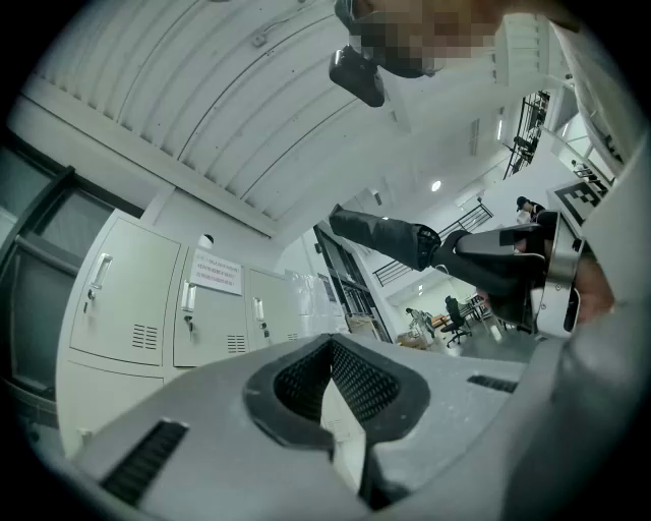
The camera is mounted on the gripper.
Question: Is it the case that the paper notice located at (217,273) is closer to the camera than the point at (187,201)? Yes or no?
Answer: Yes.

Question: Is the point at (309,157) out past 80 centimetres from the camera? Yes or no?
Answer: Yes.

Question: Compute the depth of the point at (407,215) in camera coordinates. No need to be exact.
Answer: 585 centimetres.

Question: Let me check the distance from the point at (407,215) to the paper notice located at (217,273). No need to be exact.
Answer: 681 centimetres.

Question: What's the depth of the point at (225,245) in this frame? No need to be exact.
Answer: 112 centimetres.

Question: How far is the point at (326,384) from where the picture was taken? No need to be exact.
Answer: 9 centimetres.

